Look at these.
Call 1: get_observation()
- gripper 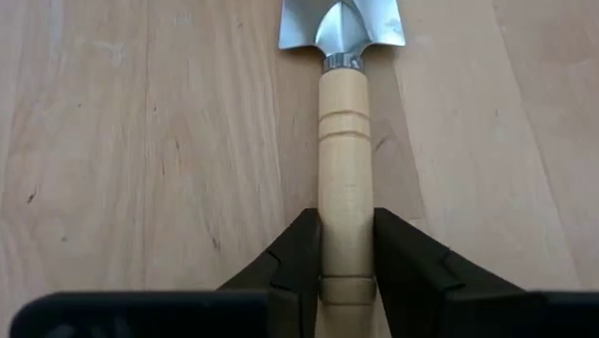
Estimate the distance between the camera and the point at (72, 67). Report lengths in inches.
Roughly 4.9 inches.
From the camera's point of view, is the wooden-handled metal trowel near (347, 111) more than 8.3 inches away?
No.
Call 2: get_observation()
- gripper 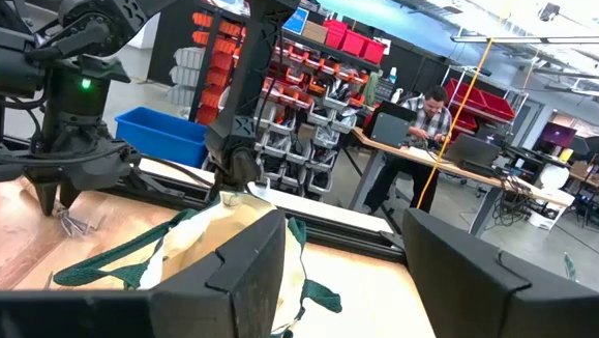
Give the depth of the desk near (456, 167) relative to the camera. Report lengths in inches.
Roughly 89.9 inches.
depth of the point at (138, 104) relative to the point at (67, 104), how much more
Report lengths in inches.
Roughly 114.6 inches.
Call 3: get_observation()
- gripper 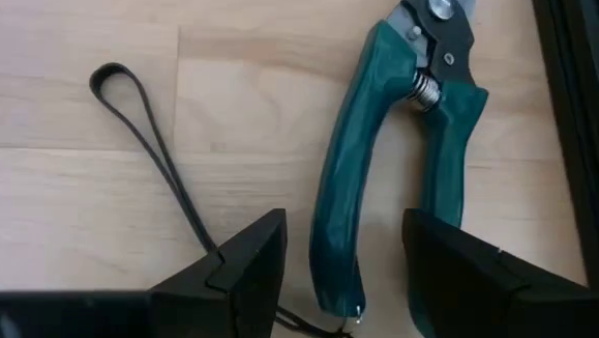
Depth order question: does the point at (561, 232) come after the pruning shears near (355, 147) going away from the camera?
Yes.
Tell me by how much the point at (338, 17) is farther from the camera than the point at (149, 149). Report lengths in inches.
Roughly 0.9 inches.
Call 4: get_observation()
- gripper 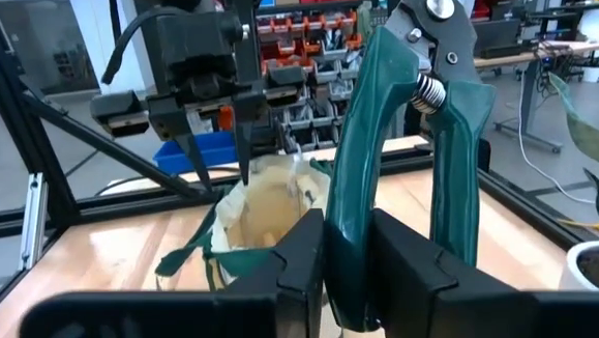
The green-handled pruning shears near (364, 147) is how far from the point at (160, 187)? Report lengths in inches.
Roughly 25.1 inches.
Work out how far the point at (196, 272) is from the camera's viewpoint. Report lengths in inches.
Roughly 18.0 inches.
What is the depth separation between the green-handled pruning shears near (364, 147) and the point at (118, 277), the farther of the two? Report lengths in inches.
Roughly 14.6 inches.
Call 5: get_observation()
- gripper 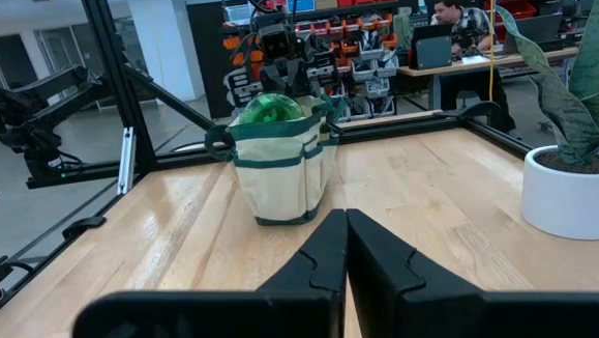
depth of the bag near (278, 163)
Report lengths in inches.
Roughly 16.5 inches.
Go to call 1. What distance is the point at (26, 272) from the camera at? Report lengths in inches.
Roughly 4.2 inches.
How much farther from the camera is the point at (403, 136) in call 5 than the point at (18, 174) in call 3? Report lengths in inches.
25.6 inches.
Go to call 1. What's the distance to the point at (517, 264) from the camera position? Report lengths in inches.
Roughly 4.3 inches.
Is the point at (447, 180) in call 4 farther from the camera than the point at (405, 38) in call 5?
No.
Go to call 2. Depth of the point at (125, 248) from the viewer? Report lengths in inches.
Roughly 12.0 inches.
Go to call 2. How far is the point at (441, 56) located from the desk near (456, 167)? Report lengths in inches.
Roughly 119.0 inches.
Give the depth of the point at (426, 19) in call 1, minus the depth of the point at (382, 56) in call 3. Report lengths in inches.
0.9 inches.
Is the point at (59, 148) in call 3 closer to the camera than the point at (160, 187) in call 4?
Yes.
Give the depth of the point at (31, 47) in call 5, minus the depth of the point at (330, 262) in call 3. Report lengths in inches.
177.0 inches.
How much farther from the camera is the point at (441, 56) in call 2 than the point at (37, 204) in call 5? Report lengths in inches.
63.5 inches.
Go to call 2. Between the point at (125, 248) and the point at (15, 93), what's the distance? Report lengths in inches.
Roughly 8.2 inches.
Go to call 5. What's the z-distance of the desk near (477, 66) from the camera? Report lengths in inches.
Roughly 83.4 inches.
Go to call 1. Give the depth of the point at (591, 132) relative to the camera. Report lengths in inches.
Roughly 4.8 inches.
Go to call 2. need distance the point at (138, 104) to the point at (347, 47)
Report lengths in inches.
Roughly 88.0 inches.
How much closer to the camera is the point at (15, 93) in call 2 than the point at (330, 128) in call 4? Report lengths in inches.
77.2 inches.
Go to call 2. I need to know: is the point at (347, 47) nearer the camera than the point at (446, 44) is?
Yes.
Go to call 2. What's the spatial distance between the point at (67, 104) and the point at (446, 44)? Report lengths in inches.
Roughly 211.2 inches.
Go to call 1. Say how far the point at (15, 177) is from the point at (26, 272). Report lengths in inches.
Roughly 1.2 inches.
